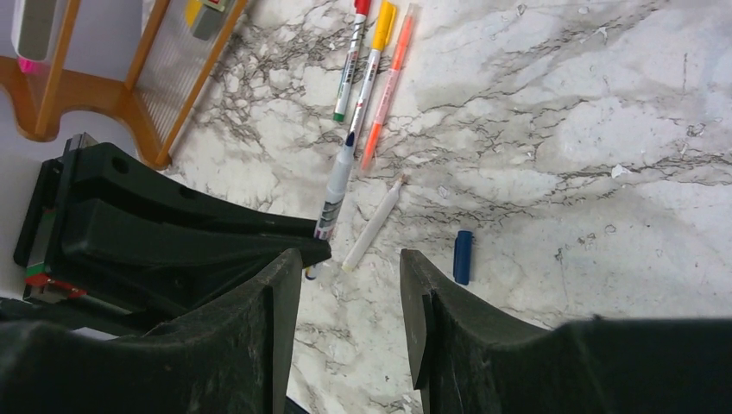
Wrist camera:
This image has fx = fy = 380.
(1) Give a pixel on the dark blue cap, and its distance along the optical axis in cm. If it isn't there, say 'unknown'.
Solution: x=463, y=256, 29.3 cm
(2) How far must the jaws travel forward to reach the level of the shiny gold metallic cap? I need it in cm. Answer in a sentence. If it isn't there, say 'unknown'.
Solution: unknown
